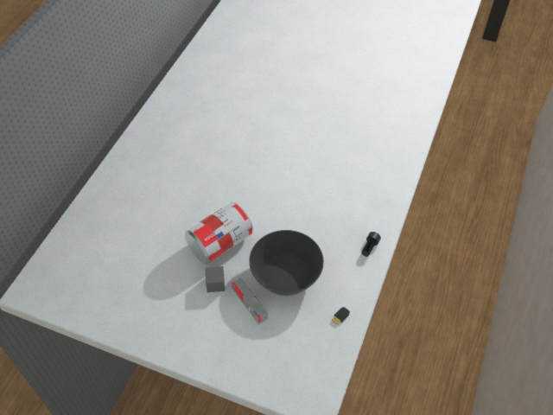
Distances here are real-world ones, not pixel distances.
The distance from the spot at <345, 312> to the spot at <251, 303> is 166 millimetres.
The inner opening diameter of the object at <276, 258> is 129 millimetres.
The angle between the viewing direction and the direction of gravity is 37°.
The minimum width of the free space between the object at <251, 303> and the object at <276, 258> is 21 millimetres.
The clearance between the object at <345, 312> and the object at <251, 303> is 112 millimetres.
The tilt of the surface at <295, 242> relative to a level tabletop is 65°.
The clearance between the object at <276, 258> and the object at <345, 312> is 65 millimetres.
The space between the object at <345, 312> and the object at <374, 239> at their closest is 116 millimetres.
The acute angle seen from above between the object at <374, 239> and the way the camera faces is 29°.
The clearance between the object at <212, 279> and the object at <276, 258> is 50 millimetres.
